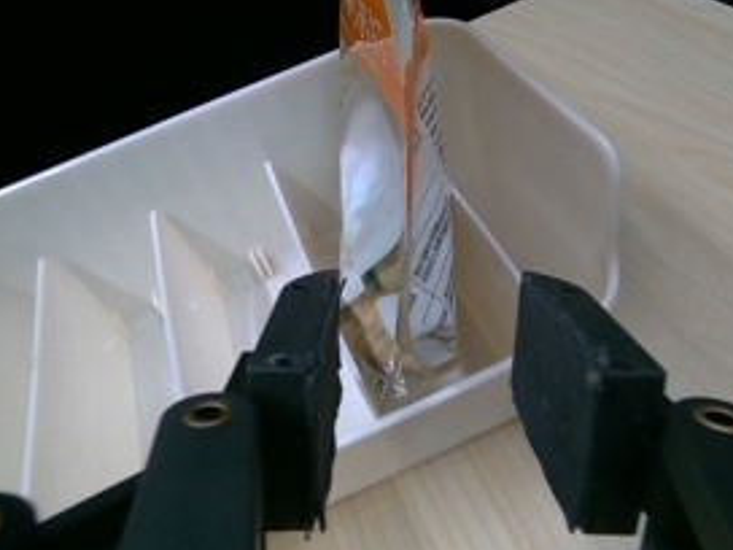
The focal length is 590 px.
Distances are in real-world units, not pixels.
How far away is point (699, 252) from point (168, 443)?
24.5 centimetres

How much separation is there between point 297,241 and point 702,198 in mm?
184

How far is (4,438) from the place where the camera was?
0.22 meters

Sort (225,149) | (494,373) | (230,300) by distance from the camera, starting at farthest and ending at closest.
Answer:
(230,300) > (225,149) > (494,373)

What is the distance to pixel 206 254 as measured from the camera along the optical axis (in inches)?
10.82

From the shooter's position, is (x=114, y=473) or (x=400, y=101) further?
(x=114, y=473)

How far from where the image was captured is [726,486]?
2.24 inches

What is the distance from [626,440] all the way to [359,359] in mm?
116

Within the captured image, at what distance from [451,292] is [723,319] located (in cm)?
11.6

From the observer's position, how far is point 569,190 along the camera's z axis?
7.60 inches

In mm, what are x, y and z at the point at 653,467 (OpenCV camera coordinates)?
(36, 24, 74)

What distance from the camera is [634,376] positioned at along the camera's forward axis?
0.07 metres

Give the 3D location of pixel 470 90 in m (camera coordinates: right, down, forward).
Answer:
(0.043, -0.076, 0.241)

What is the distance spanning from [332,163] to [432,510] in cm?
15.4

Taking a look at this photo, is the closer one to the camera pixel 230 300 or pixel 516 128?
pixel 516 128

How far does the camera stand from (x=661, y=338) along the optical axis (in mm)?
223

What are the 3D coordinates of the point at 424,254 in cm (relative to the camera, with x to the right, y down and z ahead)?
(1.8, -0.6, 18.5)

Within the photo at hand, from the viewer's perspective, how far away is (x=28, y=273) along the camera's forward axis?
251mm

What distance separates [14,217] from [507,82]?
199 millimetres

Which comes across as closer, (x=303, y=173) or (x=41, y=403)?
(x=41, y=403)

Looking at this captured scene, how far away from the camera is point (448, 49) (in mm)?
243

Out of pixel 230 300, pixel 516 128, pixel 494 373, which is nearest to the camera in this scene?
pixel 494 373

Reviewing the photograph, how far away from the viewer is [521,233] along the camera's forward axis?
23.9 cm
